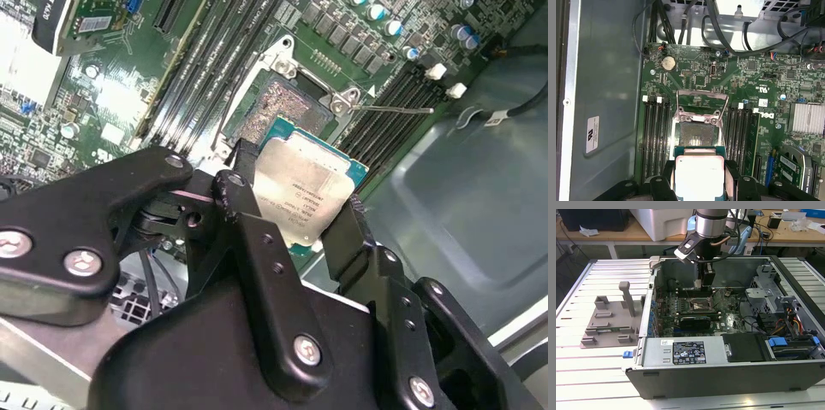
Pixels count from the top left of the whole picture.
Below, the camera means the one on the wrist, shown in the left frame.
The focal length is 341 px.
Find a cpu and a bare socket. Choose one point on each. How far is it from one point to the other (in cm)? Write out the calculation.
Cpu: pixel (304, 192), depth ≈ 14.6 cm
Bare socket: pixel (287, 106), depth ≈ 23.1 cm
Difference in the image plane ≈ 6.1 cm
Depth difference = 23.1 − 14.6 = 8.5 cm
Straight-line distance = √(difference in the image plane² + depth difference²) = √(6.1² + 8.5²) = 10.5 cm
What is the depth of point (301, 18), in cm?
20.8
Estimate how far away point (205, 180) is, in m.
0.12
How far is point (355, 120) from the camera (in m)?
0.24
